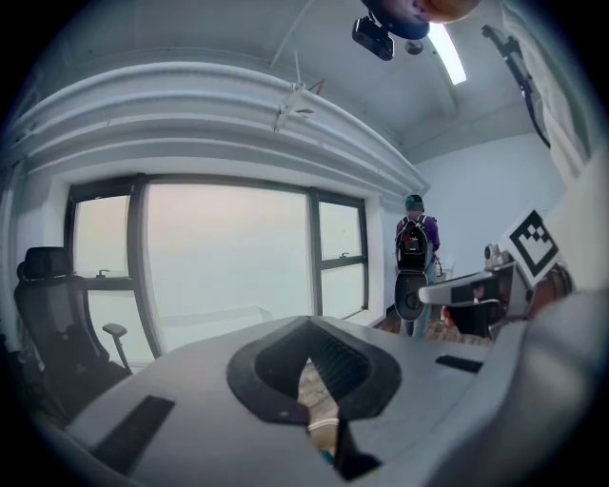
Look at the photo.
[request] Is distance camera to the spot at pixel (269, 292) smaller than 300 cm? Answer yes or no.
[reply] Yes
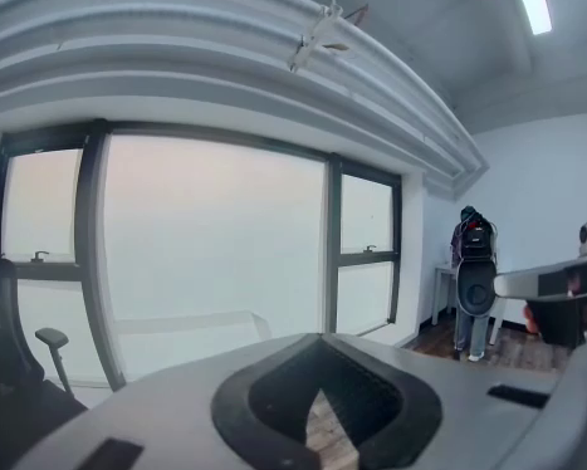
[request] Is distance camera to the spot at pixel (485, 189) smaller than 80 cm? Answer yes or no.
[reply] No
